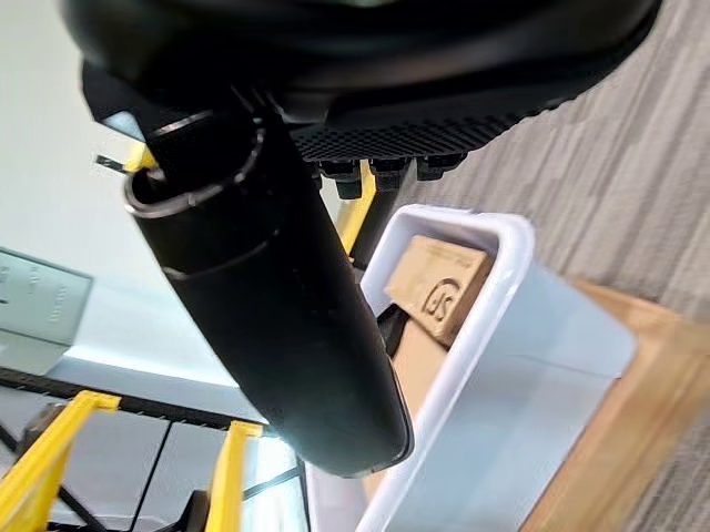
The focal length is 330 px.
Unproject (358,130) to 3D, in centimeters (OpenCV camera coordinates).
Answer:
(0.1, -2.7, 6.3)

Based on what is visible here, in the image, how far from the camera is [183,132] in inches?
1.96

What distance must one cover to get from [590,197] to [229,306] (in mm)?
945

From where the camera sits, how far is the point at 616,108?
0.808 meters

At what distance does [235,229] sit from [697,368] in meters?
0.610

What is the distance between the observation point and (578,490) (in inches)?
17.57

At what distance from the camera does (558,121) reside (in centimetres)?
99.3

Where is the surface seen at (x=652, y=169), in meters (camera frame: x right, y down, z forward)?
(0.597, -0.212, 0.666)

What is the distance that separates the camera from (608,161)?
773 millimetres

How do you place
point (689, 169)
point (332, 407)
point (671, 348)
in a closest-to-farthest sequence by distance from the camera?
point (332, 407)
point (671, 348)
point (689, 169)

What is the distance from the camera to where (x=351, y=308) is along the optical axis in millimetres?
67

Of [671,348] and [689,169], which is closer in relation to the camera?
[671,348]

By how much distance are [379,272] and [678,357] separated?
1.519 feet

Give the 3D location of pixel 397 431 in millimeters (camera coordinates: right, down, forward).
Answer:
(11, 40, 85)

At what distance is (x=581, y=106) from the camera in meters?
0.920

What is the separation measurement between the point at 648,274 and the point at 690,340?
22.6 centimetres

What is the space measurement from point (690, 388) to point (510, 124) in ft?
1.906

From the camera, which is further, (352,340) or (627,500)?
(627,500)

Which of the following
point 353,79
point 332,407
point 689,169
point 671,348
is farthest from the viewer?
point 689,169

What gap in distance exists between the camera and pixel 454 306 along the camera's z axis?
470mm

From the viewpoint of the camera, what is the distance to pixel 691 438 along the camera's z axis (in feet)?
1.467

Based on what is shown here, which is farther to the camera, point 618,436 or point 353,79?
point 618,436

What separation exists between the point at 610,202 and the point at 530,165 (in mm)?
356
